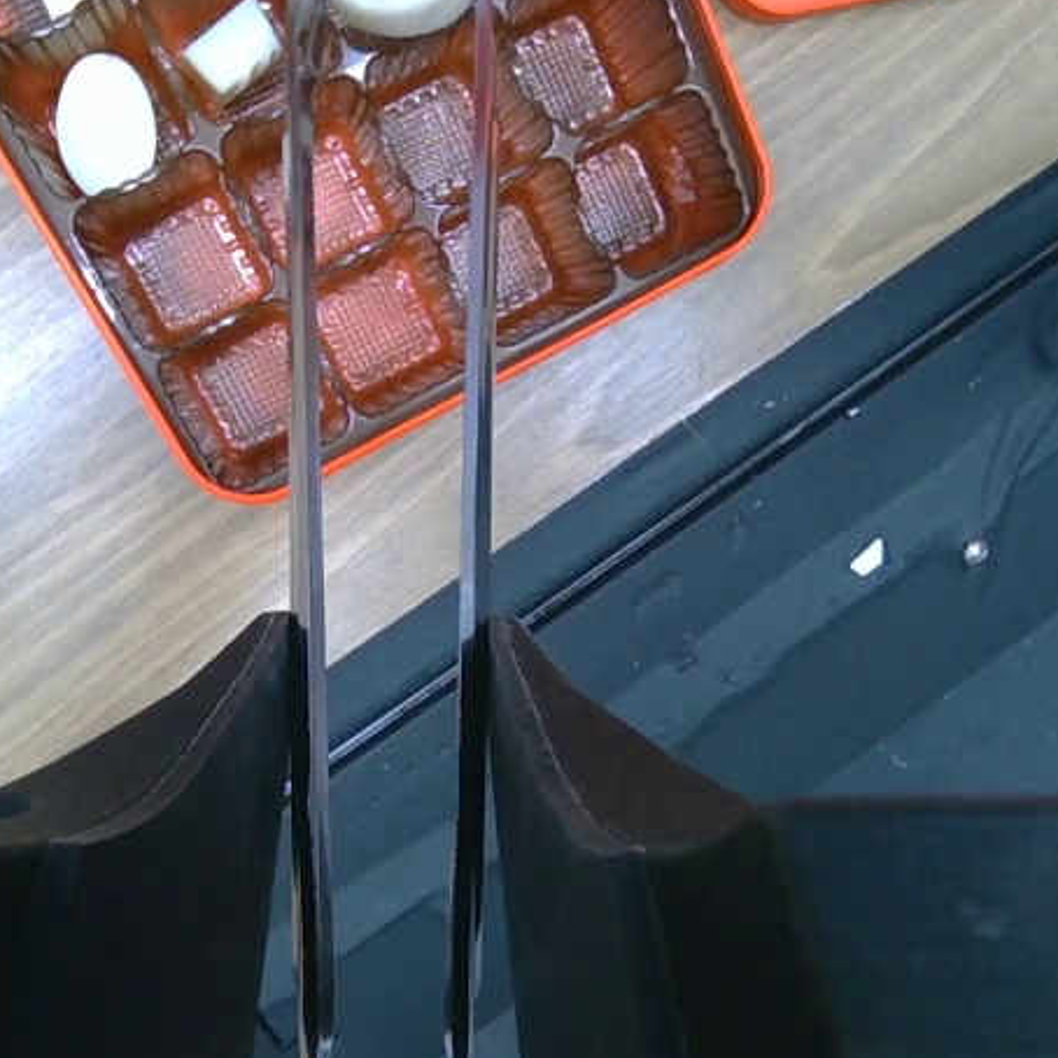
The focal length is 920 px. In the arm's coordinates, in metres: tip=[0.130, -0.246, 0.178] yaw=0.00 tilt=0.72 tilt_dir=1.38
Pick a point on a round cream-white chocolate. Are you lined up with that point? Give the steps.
Round cream-white chocolate: pixel (103, 115)
Going straight down, the gripper lands at: (330, 496)
Error right in the image ≈ -0.063 m
Error up in the image ≈ 0.115 m
Image right, in the arm's axes = (cos(yaw), sin(yaw)) = (cos(0.00), sin(0.00)) = (1.000, 0.000)
Image up, in the arm's axes = (-sin(yaw), cos(yaw)) = (0.000, 1.000)
Move = error right × image right + error up × image up = -0.063 × (1.000, 0.000) + 0.115 × (0.000, 1.000) = (-0.063, 0.115) m
Goal = tip + move = (0.130, -0.246) + (-0.063, 0.115) = (0.067, -0.131) m
Length of the move = √((-0.063)² + 0.115²) = 0.131 m
Lined up (within 0.02 m)? 0.131 ≥ 0.02, so no
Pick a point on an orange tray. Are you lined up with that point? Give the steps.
Orange tray: pixel (632, 152)
Going straight down, the gripper lands at: (330, 496)
Error right in the image ≈ 0.099 m
Error up in the image ≈ 0.112 m
Image right, in the arm's axes = (cos(yaw), sin(yaw)) = (cos(0.00), sin(0.00)) = (1.000, 0.000)
Image up, in the arm's axes = (-sin(yaw), cos(yaw)) = (0.000, 1.000)
Move = error right × image right + error up × image up = 0.099 × (1.000, 0.000) + 0.112 × (0.000, 1.000) = (0.099, 0.112) m
Goal = tip + move = (0.130, -0.246) + (0.099, 0.112) = (0.229, -0.134) m
Length of the move = √(0.099² + 0.112²) = 0.149 m
Lined up (within 0.02 m)? 0.149 ≥ 0.02, so no
